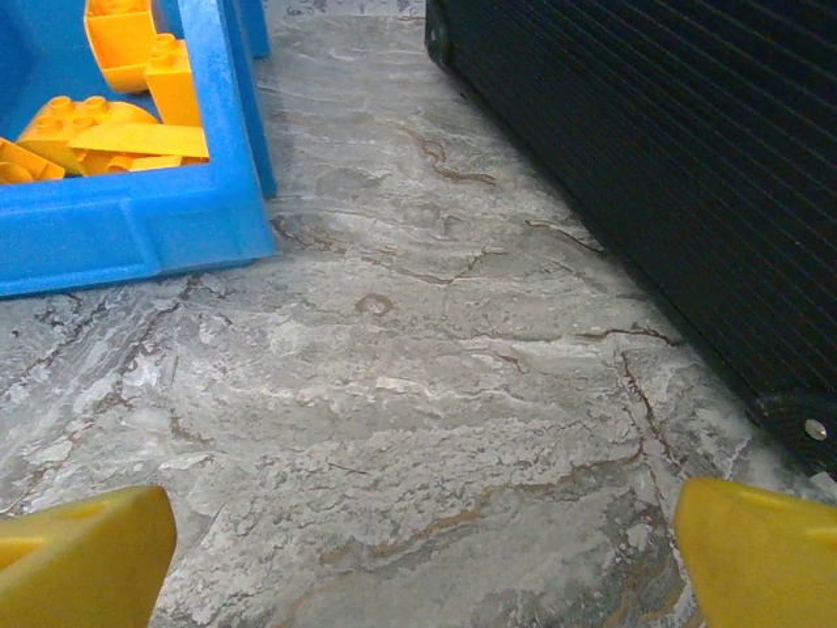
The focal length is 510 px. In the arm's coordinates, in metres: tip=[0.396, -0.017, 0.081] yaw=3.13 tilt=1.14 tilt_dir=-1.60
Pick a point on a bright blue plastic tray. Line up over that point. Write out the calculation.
Bright blue plastic tray: at (73, 232)
Where the gripper would land: (421, 588)
Offset right in the picture ≈ -0.110 m
Offset up in the picture ≈ 0.094 m
Picture right, in the arm's axes = (cos(yaw), sin(yaw)) = (cos(3.13), sin(3.13)) = (-1.000, 0.012)
Picture up, in the arm's axes = (-sin(yaw), cos(yaw)) = (-0.012, -1.000)
Move = offset right × picture right + offset up × picture up = -0.110 × (-1.000, 0.012) + 0.094 × (-0.012, -1.000) = (0.109, -0.095) m
Goal = tip + move = (0.396, -0.017) + (0.109, -0.095) = (0.505, -0.112) m
Length of the move = √(0.109² + (-0.095)²) = 0.145 m
Already lined up (within 0.02 m)? 0.145 ≥ 0.02, so no
